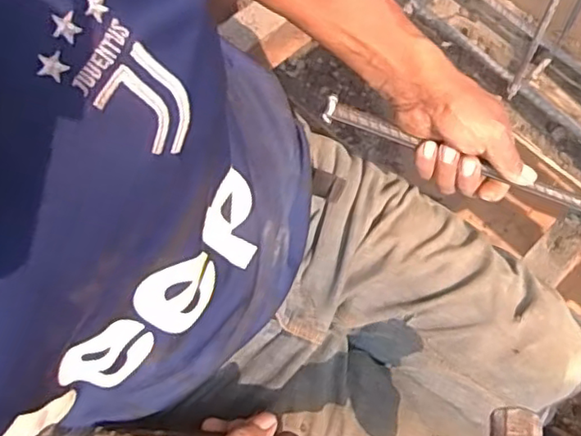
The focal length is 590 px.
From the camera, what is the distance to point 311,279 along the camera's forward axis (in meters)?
0.531

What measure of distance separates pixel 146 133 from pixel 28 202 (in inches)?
2.08

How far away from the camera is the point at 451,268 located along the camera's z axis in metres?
0.543

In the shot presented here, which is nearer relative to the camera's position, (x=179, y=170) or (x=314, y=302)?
(x=179, y=170)

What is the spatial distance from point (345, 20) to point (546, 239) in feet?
1.182

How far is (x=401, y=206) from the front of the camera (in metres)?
0.561

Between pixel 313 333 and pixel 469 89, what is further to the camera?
pixel 313 333

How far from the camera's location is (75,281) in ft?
0.924

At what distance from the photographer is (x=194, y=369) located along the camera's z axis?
1.446 feet

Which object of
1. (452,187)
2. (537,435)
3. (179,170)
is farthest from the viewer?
(452,187)

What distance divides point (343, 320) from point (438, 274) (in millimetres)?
99

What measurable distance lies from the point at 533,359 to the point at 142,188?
1.339ft

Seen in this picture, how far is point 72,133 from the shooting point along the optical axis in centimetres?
24.3

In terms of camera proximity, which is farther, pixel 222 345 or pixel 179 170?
pixel 222 345

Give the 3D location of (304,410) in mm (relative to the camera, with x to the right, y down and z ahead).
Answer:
(15, 166, 516)

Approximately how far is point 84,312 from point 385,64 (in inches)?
10.95

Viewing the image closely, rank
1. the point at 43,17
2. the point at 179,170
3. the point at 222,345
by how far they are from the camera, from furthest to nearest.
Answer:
the point at 222,345
the point at 179,170
the point at 43,17

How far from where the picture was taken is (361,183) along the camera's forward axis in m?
0.576

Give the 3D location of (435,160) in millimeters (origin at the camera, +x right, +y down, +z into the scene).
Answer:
(120, -47, 474)

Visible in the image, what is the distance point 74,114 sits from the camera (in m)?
0.240

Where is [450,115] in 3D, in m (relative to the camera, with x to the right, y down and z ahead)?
(0.123, -0.078, 0.438)

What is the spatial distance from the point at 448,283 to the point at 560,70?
0.349m

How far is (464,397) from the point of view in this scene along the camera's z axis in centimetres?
55.5
